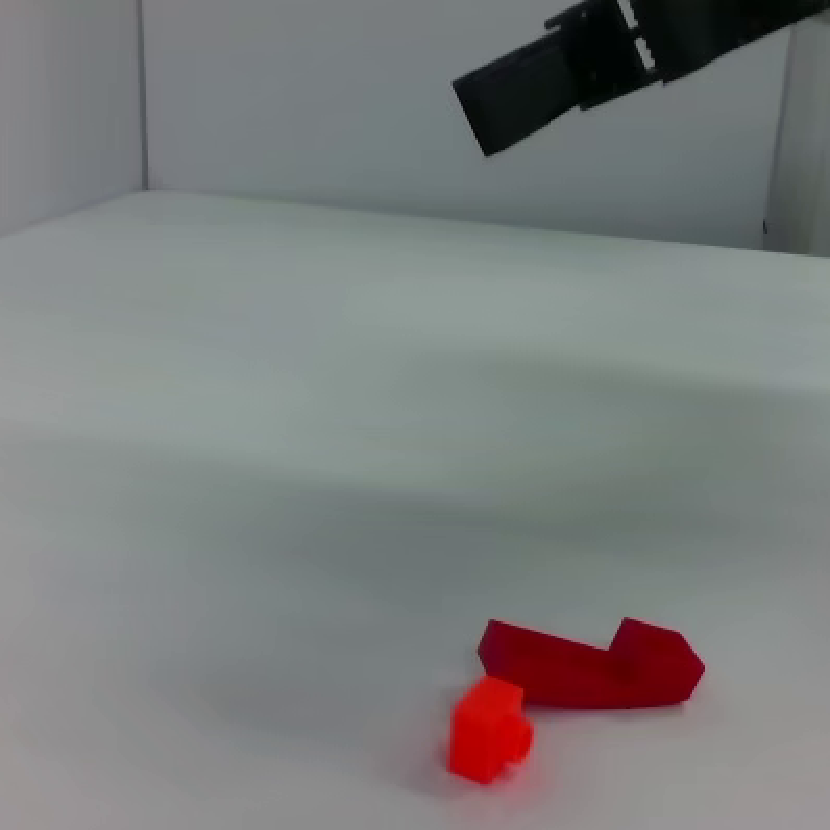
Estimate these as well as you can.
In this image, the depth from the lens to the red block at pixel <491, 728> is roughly 25.9 centimetres.
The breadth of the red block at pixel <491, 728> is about 1.7 centimetres.
